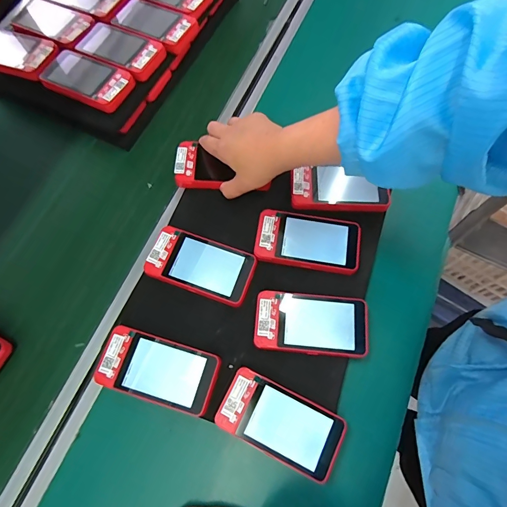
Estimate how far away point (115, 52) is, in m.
0.501
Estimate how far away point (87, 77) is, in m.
0.478
